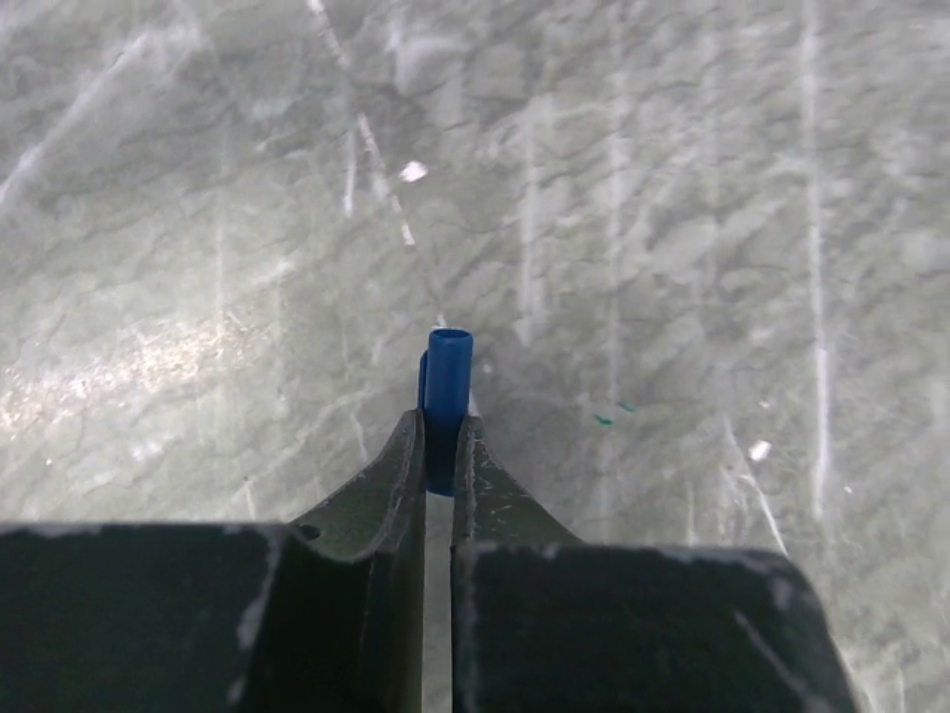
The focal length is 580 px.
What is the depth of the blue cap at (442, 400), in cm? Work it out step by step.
Physical size ~ 4.1 cm
Opposite edges: (436, 493), (448, 329)
Size in the image = sqrt((448 - 436)**2 + (493 - 329)**2) = 164 px
Distance = focal length * physical size / size in the image = 580 * 4.1 / 164 = 14.5 cm
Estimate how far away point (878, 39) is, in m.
0.21
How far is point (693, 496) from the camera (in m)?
0.18
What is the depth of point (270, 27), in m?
0.16
